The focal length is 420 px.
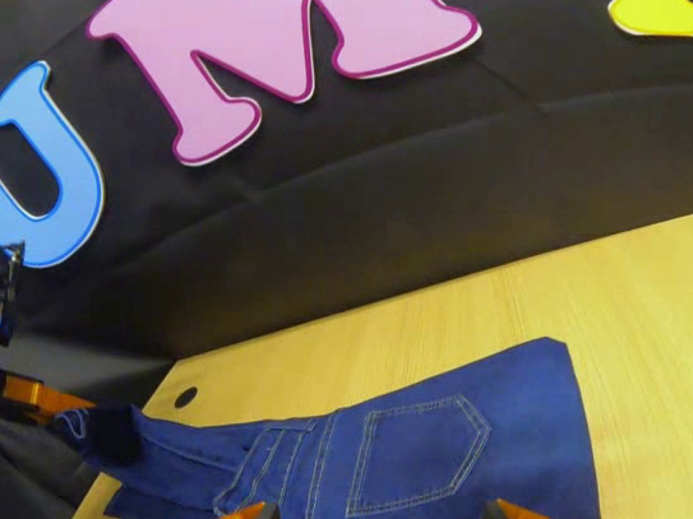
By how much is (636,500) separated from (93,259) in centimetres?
70.8

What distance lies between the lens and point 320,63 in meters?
0.367

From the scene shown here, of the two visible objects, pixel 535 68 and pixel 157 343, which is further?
pixel 157 343

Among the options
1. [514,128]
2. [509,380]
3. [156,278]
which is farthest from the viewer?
[156,278]

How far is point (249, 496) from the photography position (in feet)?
1.000

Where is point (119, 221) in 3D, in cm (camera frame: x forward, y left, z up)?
(50.0, 31.0, 7.3)

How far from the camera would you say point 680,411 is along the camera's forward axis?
0.201 m

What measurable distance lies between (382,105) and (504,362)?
0.301m

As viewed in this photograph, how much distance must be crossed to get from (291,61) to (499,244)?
1.111ft

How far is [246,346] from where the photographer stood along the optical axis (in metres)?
0.671

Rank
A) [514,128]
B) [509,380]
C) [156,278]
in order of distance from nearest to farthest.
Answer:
[509,380] < [514,128] < [156,278]

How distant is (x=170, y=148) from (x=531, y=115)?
15.53 inches

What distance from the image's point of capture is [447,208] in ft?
1.496

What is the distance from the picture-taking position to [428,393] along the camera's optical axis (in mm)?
328

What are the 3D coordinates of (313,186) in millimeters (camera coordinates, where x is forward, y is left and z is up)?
(454, 37, 94)

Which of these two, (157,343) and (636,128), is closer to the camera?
(636,128)

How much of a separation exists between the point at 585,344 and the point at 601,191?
22.0 centimetres

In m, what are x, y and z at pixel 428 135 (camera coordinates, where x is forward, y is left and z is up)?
(0.401, -0.081, 0.148)

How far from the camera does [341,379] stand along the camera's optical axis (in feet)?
1.496

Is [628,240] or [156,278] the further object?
[156,278]

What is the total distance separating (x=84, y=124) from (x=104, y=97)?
53mm

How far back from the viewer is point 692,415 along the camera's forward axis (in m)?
0.192

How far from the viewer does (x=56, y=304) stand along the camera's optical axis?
0.610m
